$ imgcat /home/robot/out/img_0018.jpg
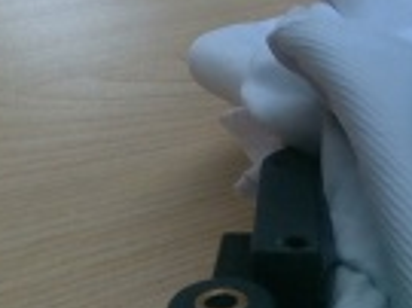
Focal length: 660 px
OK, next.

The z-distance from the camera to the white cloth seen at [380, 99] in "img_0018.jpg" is 8.5 centimeters.
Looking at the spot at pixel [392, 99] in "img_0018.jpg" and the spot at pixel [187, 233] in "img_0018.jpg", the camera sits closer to the spot at pixel [392, 99] in "img_0018.jpg".
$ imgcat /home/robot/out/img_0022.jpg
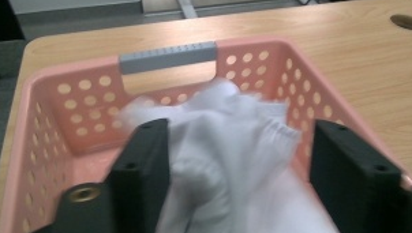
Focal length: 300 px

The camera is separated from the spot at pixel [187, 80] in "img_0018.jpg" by 23.2 centimeters.
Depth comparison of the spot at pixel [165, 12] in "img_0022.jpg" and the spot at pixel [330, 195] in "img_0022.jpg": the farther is the spot at pixel [165, 12] in "img_0022.jpg".
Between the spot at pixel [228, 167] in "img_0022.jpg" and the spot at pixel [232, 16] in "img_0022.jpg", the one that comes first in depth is the spot at pixel [228, 167] in "img_0022.jpg".
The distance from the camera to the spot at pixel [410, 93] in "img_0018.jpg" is 8.6 centimeters.
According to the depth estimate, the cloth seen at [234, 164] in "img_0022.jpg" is 13.0 centimeters from the camera.
